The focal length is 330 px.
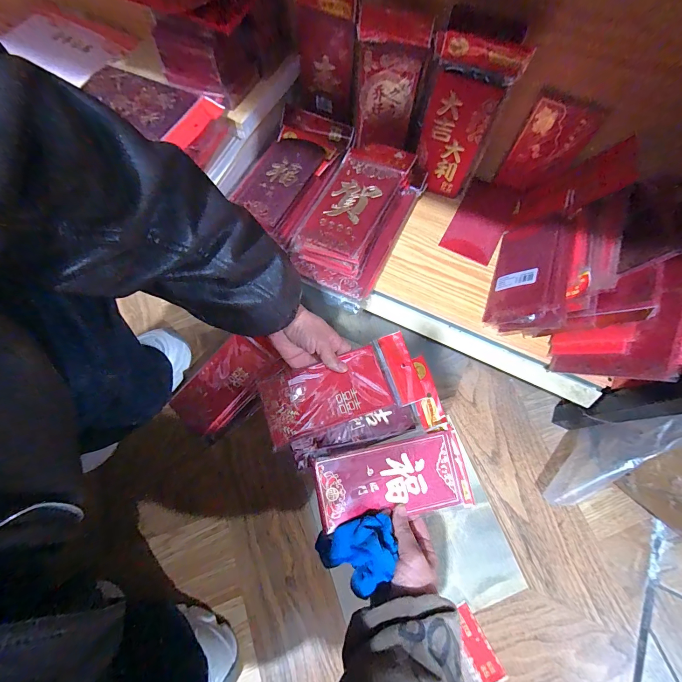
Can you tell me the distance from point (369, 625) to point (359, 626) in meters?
0.012

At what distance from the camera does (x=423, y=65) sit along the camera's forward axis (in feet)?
1.504

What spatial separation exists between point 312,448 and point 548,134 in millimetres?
555

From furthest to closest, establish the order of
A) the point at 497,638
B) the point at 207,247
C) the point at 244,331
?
the point at 497,638 > the point at 244,331 > the point at 207,247

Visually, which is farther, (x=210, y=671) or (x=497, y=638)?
(x=497, y=638)

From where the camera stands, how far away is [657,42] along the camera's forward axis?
36.9cm

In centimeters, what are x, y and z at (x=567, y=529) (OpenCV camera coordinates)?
(34.8, 29.0, 51.1)

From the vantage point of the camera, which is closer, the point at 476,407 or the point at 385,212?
the point at 385,212

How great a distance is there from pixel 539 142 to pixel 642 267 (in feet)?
0.761

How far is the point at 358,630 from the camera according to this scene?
1.002 feet

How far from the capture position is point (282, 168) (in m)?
0.545

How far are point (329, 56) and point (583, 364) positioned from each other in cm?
58.6

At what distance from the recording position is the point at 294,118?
57.6 cm

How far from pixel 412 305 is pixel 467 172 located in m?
0.233

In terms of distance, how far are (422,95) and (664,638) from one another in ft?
2.790

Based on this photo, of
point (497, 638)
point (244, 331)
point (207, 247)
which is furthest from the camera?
point (497, 638)

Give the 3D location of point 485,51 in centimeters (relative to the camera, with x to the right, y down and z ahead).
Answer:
(17.4, -34.8, 39.9)

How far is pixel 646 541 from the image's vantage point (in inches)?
19.77

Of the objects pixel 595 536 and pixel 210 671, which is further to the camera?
pixel 595 536

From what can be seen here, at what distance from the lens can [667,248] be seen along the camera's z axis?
40.5 cm

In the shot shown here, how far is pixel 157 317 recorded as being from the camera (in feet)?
2.080

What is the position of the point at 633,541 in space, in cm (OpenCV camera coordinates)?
(44.3, 30.4, 50.4)

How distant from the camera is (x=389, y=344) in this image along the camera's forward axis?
1.508 feet
